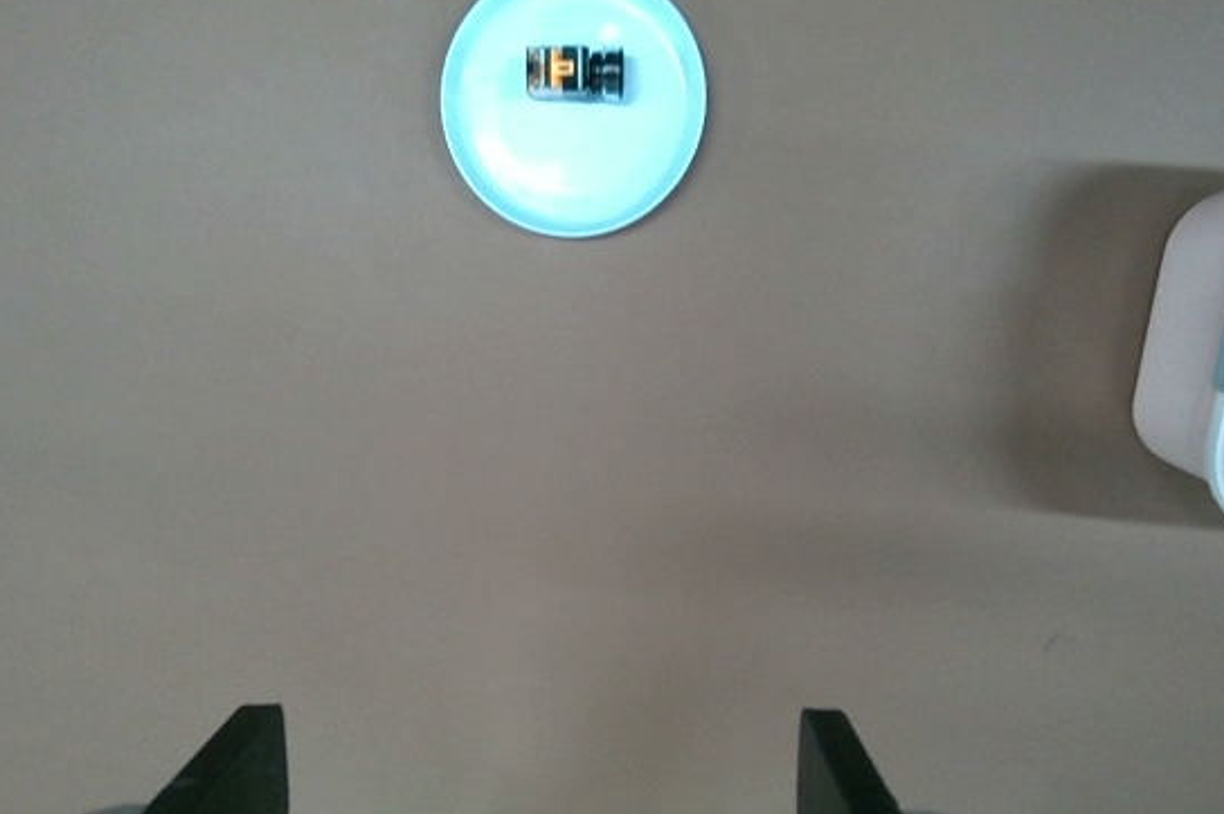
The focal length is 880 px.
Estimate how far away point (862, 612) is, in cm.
68.2
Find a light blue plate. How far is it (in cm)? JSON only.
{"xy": [561, 169], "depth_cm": 62.4}
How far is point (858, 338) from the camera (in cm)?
64.4
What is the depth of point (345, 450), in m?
0.677
